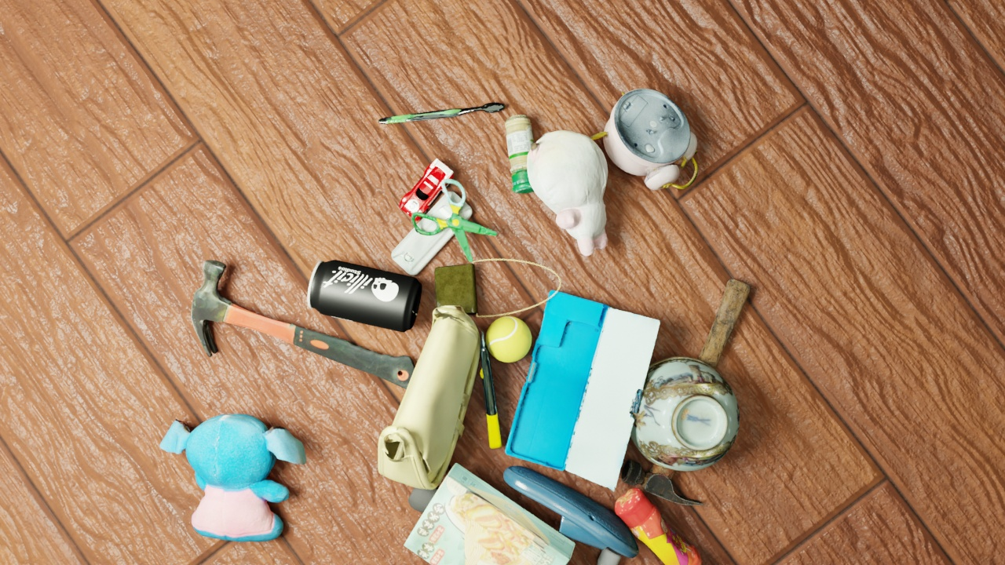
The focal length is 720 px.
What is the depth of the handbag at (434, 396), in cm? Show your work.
Edge pixels: (468, 315), (400, 483)
Real size across the line of sight ~ 24.4 cm
Size in the image = sqrt((468 - 400)**2 + (483 - 315)**2) = 181 px
Depth = focal length * real size / size in the image = 720 * 24.4 / 181 = 97.1 cm
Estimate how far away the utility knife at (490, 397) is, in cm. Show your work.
Edge pixels: (482, 333), (496, 448)
Real size across the line of sight ~ 16.3 cm
Size in the image = sqrt((496 - 482)**2 + (448 - 333)**2) = 116 px
Depth = focal length * real size / size in the image = 720 * 16.3 / 116 = 101.2 cm
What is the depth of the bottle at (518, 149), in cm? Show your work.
Edge pixels: (517, 114), (523, 193)
Real size across the line of sight ~ 11.4 cm
Size in the image = sqrt((523 - 517)**2 + (193 - 114)**2) = 79 px
Depth = focal length * real size / size in the image = 720 * 11.4 / 79 = 103.9 cm
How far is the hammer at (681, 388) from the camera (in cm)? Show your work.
Edge pixels: (740, 281), (655, 496)
Real size across the line of sight ~ 33.3 cm
Size in the image = sqrt((740 - 655)**2 + (496 - 281)**2) = 231 px
Depth = focal length * real size / size in the image = 720 * 33.3 / 231 = 103.8 cm
